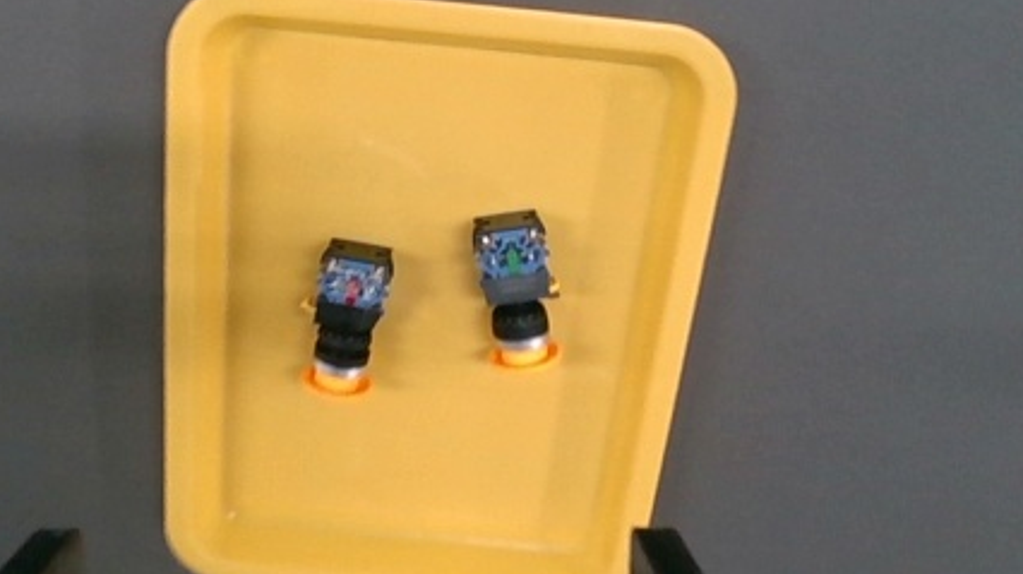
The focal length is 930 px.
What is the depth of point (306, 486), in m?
0.539
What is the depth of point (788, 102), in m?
0.459
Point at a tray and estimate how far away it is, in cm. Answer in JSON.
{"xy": [419, 109], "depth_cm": 46.5}
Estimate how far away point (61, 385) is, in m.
0.526
